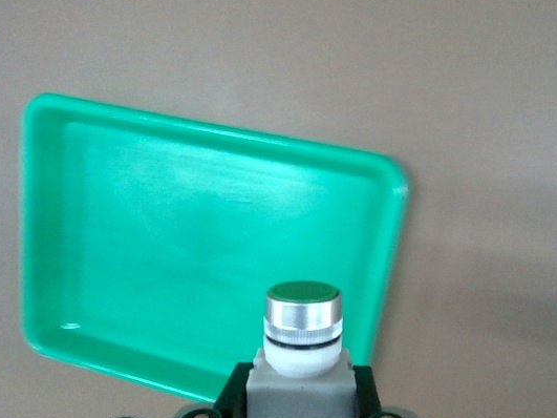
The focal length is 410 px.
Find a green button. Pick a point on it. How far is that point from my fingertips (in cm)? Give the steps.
Where the fingertips would meet: pixel (302, 403), depth ≈ 16.4 cm
Green button: pixel (305, 292), depth ≈ 14.3 cm
Ahead = object depth - fingertip depth = 14.3 - 16.4 = -2.1 cm
Right of the fingertips ≈ 0.2 cm
Down from the fingertips ≈ -4.7 cm
Total distance = √(ahead² + right² + down²) = √((-2.1)² + 0.2² + (-4.7)²) = 5.2 cm
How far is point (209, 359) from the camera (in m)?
0.40
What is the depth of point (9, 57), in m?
0.36
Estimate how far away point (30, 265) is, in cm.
38.5
